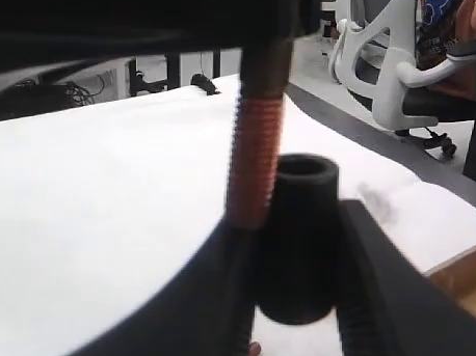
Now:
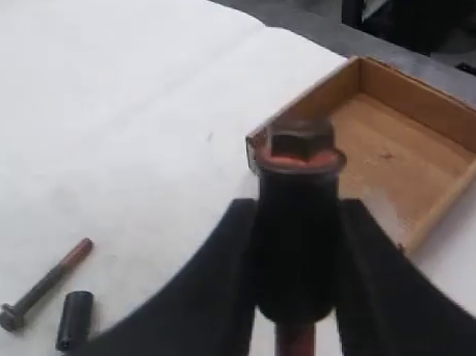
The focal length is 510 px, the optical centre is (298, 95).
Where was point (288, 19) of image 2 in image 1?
[443, 179]
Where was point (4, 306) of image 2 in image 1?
out of view
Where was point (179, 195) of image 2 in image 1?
hidden
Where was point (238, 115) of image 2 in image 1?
hidden
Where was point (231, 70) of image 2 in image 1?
[389, 213]
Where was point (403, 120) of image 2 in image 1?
out of view
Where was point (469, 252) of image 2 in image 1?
out of view
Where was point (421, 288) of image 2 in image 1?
on the gripper
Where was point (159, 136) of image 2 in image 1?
hidden
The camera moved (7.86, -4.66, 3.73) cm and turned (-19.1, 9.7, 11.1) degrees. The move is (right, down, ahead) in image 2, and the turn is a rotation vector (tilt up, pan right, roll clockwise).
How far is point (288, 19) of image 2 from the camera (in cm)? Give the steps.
Same point in image 1: (443, 179)
Lens distortion: small
With the camera's turn undone = (443, 179) rotated by (19.1, -9.7, -11.1) degrees = (350, -13)
Parallax in x = 350 - 288 = 62 px
Pixels from centre = 350 - 298 = 52 px
Depth = (focal length · move right - pixels from centre · move ahead) / parallax = (510 · 7.86 - 52 · 3.73) / 62 = (4008.6 - 193.96) / 62 = 3814.64 / 62 = 61.5 cm
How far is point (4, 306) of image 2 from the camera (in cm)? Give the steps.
Same point in image 1: out of view, so can't triangulate
Depth by eye ≈ 33.3 cm
